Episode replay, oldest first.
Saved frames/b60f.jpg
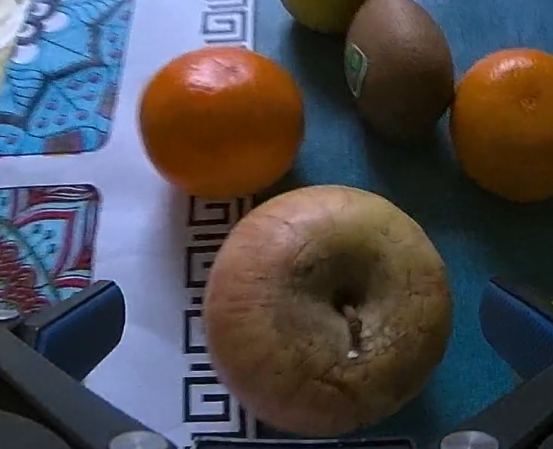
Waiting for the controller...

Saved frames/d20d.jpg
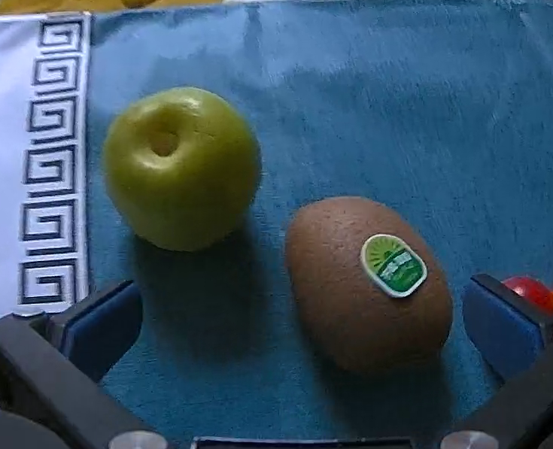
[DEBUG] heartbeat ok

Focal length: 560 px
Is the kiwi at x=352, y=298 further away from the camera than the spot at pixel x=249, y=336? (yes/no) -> No.
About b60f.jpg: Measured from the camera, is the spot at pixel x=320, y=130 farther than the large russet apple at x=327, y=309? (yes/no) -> Yes.
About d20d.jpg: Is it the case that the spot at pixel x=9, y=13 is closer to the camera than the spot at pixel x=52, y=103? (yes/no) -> No.
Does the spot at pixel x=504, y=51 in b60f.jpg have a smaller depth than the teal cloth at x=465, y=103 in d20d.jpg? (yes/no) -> Yes.
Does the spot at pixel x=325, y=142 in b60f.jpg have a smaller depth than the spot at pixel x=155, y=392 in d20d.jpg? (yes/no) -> No.
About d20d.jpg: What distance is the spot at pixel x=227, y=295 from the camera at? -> Approx. 0.199 metres.
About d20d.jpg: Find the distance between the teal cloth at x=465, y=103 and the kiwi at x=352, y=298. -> Approx. 0.145 metres.
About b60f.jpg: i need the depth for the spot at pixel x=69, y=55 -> Approx. 0.262 metres.
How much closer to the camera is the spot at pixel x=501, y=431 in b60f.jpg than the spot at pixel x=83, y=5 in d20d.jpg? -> 0.460 metres.
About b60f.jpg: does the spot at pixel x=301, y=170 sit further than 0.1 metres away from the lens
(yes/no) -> Yes.
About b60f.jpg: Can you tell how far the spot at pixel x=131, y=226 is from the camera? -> Approx. 0.221 metres.
